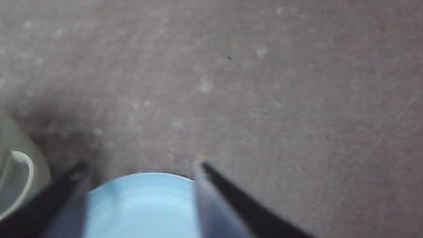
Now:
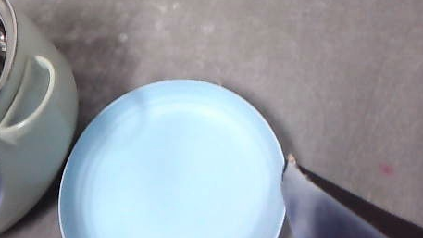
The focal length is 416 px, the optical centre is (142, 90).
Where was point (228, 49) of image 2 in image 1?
[196, 144]
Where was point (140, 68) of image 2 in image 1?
[113, 160]
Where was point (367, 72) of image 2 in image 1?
[321, 166]
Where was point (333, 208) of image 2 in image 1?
on the gripper
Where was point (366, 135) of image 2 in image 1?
[325, 225]
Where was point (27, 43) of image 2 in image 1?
[7, 138]
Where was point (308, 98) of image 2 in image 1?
[271, 190]
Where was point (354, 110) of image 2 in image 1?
[313, 201]
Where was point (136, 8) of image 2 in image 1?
[111, 105]
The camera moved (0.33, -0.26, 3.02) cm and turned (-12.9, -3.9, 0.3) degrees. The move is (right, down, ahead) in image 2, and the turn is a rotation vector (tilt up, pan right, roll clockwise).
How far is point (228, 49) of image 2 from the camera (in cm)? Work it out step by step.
Match in image 1: (196, 144)
Lens distortion: small
With the camera's turn undone = (196, 144) rotated by (12.9, 3.9, -0.3) degrees = (225, 50)
Shift in x = 225 - 228 = -3 px, too small to triangulate
Estimated depth ≈ 43.4 cm
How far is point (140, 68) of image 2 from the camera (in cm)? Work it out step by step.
Match in image 1: (113, 160)
Lens distortion: small
With the camera's turn undone = (113, 160) rotated by (12.9, 3.9, -0.3) degrees = (142, 66)
Shift in x = 142 - 140 = 2 px, too small to triangulate
Estimated depth ≈ 45.9 cm
